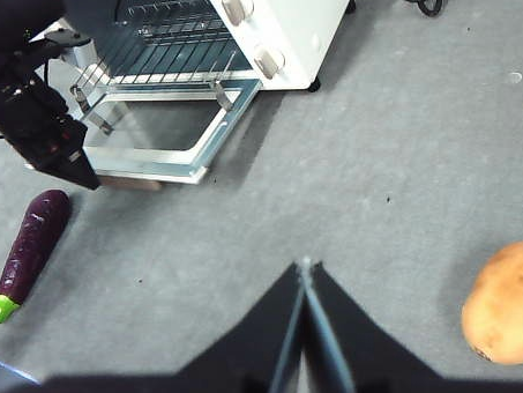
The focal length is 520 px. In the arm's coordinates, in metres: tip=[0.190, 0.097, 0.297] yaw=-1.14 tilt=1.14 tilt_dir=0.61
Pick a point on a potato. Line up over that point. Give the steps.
Potato: pixel (520, 301)
Going straight down, the gripper lands: below the picture
Offset right in the picture ~ 0.065 m
Offset up in the picture ~ 0.098 m
Picture right, in the arm's axes = (cos(yaw), sin(yaw)) = (cos(-1.14), sin(-1.14)) = (0.418, -0.909)
Picture up, in the arm's axes = (-sin(yaw), cos(yaw)) = (0.909, 0.418)
Move = offset right * picture right + offset up * picture up = 0.065 * (0.418, -0.909) + 0.098 * (0.909, 0.418) = (0.116, -0.018) m
New position = tip + move = (0.190, 0.097) + (0.116, -0.018) = (0.306, 0.079) m
Distance to move = sqrt(0.116**2 + (-0.018)**2) = 0.117 m
Lined up before the move (within 0.02 m)? 0.117 >= 0.02, so no
